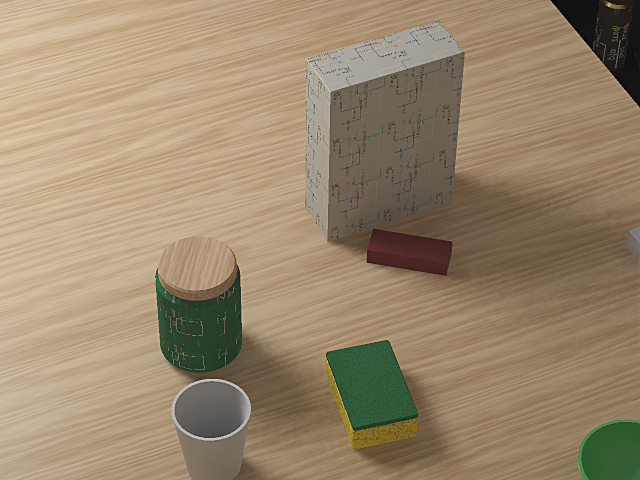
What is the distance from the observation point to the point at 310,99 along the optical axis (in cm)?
201.6

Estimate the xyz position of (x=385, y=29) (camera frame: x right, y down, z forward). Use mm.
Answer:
(83, -267, 2377)

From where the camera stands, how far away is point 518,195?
7.108 feet

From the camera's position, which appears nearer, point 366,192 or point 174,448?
point 174,448

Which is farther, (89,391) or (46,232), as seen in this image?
(46,232)

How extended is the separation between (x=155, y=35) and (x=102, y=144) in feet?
0.689

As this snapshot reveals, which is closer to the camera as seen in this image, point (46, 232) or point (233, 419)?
point (233, 419)

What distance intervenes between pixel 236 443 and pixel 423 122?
17.35 inches

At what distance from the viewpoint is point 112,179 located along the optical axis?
7.145 ft

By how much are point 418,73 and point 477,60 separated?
361 millimetres

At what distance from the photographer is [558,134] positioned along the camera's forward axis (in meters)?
2.241

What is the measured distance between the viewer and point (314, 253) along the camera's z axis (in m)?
2.097

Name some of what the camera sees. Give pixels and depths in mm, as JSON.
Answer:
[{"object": "sponge", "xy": [371, 394], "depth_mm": 1907}, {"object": "box", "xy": [382, 129], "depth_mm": 2024}]

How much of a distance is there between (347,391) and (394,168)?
29.2cm

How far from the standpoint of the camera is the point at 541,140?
223.3cm

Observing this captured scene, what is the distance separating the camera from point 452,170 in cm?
212.1

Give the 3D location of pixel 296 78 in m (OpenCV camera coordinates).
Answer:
(-0.029, -0.199, 2.308)

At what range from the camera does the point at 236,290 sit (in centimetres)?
191.4
